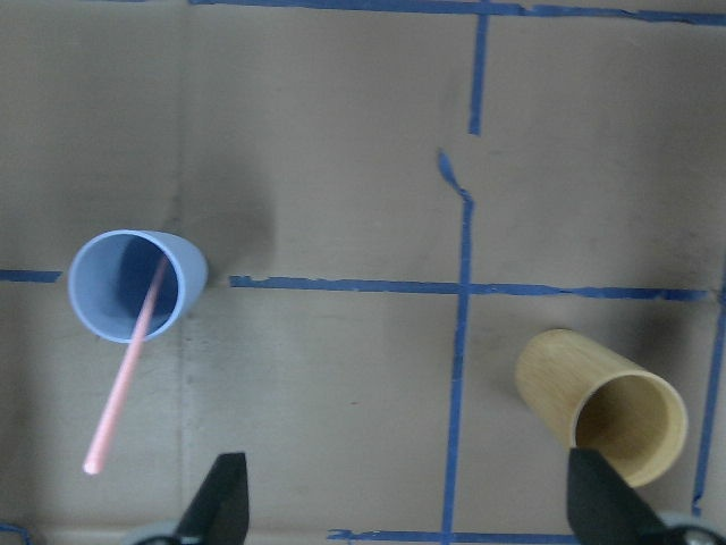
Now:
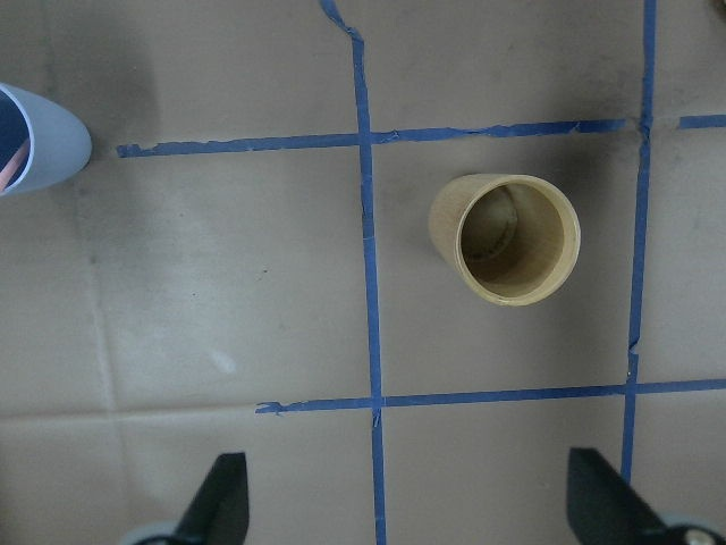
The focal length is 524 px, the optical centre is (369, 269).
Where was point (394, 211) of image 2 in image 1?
[484, 357]
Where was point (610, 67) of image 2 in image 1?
[696, 244]
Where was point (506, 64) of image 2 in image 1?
[601, 233]
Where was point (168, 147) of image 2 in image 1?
[278, 280]
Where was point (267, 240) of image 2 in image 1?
[360, 374]
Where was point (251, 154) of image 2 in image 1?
[355, 294]
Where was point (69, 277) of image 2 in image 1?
[164, 394]
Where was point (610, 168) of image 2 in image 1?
[689, 334]
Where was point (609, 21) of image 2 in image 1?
[698, 203]
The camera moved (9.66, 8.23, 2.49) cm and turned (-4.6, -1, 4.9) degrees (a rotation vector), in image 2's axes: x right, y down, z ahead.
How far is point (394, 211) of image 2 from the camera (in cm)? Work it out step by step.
Same point in image 1: (484, 357)
Lens distortion: small
Without the rotation = (484, 357) rotated by (4.6, 1, -4.9) degrees = (498, 304)
Shift in x = 498 − 394 = 104 px
Pixels from centre = 498 − 369 = 129 px
Depth = (focal length × move right − pixels from centre × move ahead) / shift = (524 × 9.66 − 129 × 2.49) / 104 = (5061.84 − 321.21) / 104 = 4740.63 / 104 = 45.6 cm
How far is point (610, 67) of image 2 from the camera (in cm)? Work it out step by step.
Same point in image 1: (696, 244)
Lens distortion: small
Without the rotation = (696, 244) rotated by (4.6, 1, -4.9) degrees = (707, 172)
Shift in y = 172 − 67 = 105 px
Pixels from centre = 172 − 269 = -97 px
Depth = (focal length × move down − pixels from centre × move ahead) / shift = (524 × 8.23 − (-97) × 2.49) / 105 = (4312.52 − (-241.53)) / 105 = 4554.05 / 105 = 43.4 cm
